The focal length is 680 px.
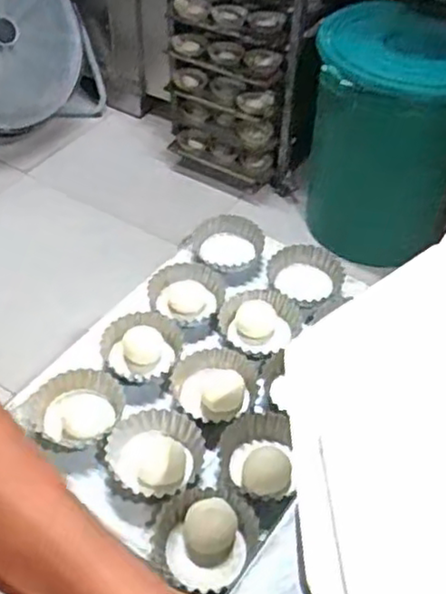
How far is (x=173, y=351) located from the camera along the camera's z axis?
82.1 centimetres

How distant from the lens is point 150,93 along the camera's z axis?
84.06 inches

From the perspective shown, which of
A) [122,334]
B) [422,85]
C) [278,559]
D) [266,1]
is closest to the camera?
[278,559]

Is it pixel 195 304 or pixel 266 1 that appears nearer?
pixel 195 304

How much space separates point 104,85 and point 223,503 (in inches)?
74.44

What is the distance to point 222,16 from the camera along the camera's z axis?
175.5 cm

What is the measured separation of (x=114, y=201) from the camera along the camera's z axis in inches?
79.55

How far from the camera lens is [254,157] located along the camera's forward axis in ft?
6.379

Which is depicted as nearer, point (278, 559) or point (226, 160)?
point (278, 559)

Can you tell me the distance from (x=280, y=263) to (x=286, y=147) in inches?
43.03

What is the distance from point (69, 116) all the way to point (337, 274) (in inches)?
61.86

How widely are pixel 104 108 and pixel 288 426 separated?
175.9cm

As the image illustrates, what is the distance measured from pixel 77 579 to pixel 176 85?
1.830m

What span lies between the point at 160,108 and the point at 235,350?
1503 millimetres

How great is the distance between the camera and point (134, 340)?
815 mm

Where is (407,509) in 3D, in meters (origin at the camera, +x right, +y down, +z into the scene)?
(0.122, 0.140, 0.468)

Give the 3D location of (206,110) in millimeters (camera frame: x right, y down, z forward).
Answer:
(-48, -539, 1945)

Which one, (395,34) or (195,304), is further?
(395,34)

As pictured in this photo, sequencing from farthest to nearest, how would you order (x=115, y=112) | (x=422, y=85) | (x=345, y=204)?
1. (x=115, y=112)
2. (x=345, y=204)
3. (x=422, y=85)

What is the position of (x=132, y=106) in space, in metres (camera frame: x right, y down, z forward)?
(-0.304, -0.643, 2.255)

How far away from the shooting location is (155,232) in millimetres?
1911

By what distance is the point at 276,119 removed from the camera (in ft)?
6.191

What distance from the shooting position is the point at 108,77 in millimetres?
2255
